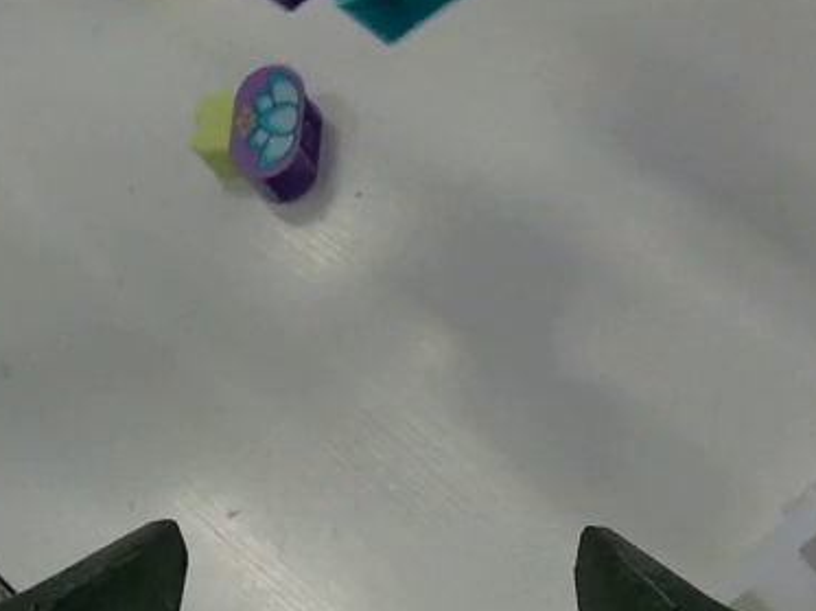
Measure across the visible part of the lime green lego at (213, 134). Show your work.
Real size ≈ 3.8 cm
Edges: (211, 97), (216, 171)
Size in the image = sqrt((216 - 211)^2 + (171 - 97)^2) = 74 px
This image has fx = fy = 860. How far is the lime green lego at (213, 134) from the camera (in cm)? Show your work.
Distance from the camera = focal length * real size / size in the image = 860 * 3.8 / 74 = 44.2 cm
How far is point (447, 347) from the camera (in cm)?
42.7
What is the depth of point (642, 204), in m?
0.418
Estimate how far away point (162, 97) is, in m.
0.491
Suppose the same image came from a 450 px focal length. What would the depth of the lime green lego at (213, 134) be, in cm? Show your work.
Distance from the camera = focal length * real size / size in the image = 450 * 3.8 / 74 = 23.1 cm
